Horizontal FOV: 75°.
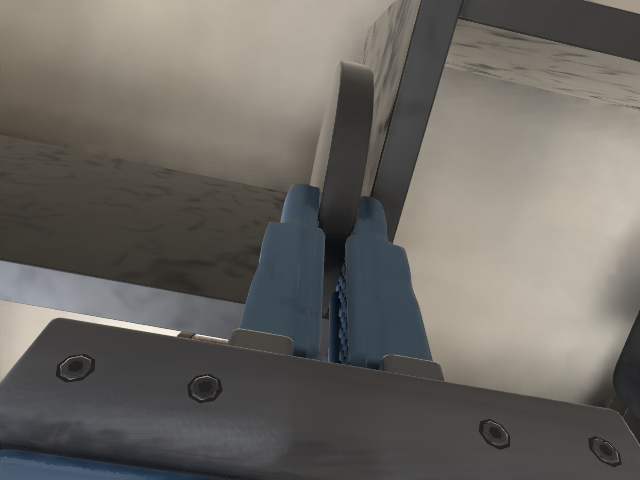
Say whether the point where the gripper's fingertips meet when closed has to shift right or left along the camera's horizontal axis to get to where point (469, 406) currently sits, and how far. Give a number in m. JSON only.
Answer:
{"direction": "right", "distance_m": 0.020}

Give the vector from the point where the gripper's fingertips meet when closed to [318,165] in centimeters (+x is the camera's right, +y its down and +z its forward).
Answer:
(-0.4, -2.6, 2.5)

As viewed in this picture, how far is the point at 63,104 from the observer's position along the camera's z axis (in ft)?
1.423

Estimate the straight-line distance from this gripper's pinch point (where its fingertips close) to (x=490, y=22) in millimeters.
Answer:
110

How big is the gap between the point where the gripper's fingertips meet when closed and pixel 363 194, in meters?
0.072

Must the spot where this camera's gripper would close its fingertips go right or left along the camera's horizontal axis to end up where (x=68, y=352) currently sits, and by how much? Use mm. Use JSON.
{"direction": "left", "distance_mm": 39}

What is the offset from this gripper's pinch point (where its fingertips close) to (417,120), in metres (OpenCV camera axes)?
(0.040, -0.047, 0.032)

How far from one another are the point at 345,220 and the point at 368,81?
5.1 cm

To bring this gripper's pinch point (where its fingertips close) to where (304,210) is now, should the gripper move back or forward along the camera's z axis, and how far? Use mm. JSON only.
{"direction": "back", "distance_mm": 25}

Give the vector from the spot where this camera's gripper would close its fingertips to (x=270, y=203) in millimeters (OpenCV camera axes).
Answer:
(-50, -28, 240)

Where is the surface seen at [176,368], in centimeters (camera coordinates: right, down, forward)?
(-2.1, 1.9, 6.1)

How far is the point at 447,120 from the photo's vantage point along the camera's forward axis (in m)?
0.439

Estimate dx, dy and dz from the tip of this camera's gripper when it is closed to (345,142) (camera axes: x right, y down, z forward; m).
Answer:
(0.005, -0.024, -0.023)

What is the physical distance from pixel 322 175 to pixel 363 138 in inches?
0.78

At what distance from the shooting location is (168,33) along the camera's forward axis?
41.0 cm

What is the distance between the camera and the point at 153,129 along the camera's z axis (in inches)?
17.42

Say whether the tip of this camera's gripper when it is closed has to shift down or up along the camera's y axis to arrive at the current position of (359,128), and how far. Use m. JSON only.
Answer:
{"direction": "up", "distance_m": 0.029}

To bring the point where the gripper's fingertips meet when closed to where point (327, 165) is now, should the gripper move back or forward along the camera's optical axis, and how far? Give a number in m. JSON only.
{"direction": "back", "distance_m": 0.024}

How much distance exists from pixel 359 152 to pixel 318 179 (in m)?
0.034

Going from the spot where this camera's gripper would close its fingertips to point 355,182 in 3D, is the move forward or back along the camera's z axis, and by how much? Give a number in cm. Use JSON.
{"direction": "back", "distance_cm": 2.4}
